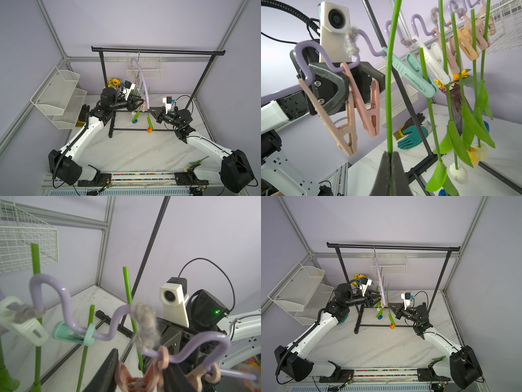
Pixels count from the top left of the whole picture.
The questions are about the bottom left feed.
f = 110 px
the pink peg at 137,378 vertical displacement from TCP boresight, wrist camera:
Down by 0.001 metres
depth to the pink peg at 137,378:
0.080 metres
left/right shift for the pink peg at 137,378:
Left by 0.003 metres
